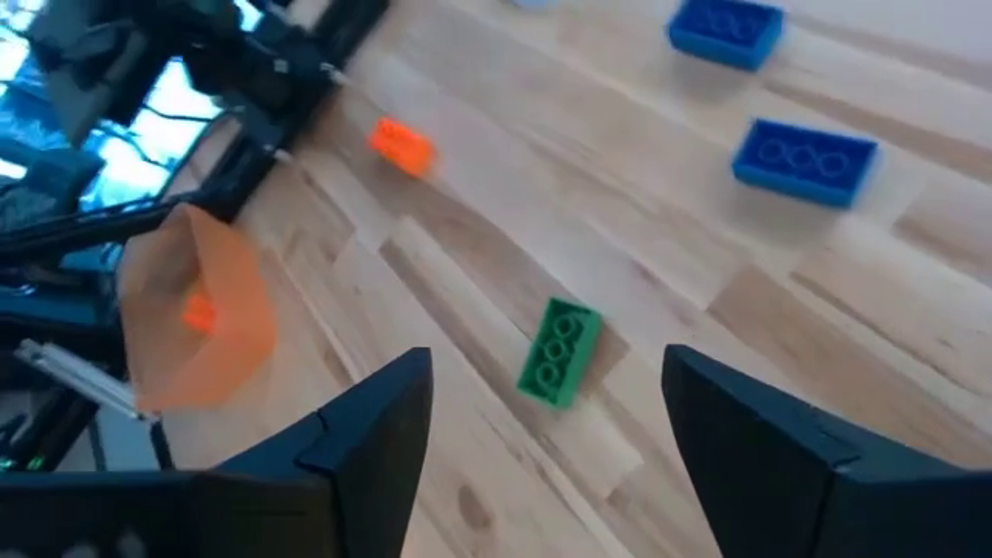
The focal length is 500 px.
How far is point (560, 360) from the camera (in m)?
0.313
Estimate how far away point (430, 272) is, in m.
0.411
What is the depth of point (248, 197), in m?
0.577
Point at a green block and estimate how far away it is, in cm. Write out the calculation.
Location: (558, 352)
Endpoints: (542, 402), (580, 304)
Apparent size = sqrt((580 - 542)**2 + (402 - 304)**2) = 105 px
Real size ~ 6.6 cm
Depth = focal length * real size / apparent size = 500 * 6.6 / 105 = 31.4 cm
